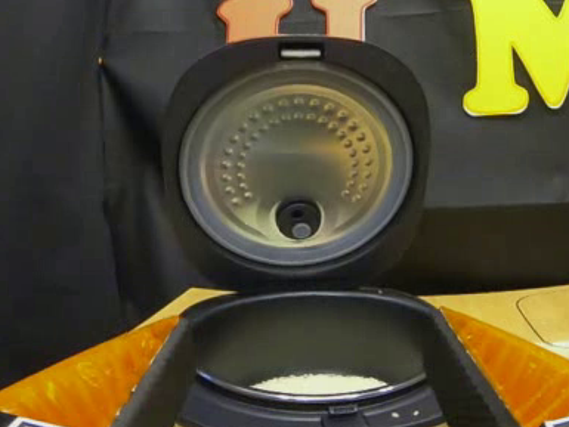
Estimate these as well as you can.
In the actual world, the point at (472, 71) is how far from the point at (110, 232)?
79.8 centimetres
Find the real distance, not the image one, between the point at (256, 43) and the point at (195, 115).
7.8 centimetres
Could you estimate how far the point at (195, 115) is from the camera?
34.7 centimetres
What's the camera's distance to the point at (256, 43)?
31.8 centimetres
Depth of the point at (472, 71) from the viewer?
69.4 centimetres
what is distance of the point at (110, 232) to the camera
96.1 centimetres
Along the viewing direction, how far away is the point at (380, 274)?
43.3 centimetres
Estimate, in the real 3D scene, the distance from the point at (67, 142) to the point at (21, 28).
28.4 centimetres
